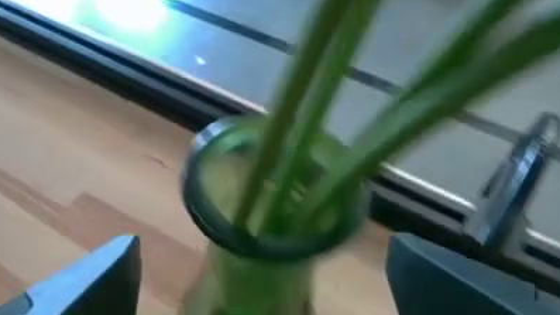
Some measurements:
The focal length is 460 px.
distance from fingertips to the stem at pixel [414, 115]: 4.6 cm
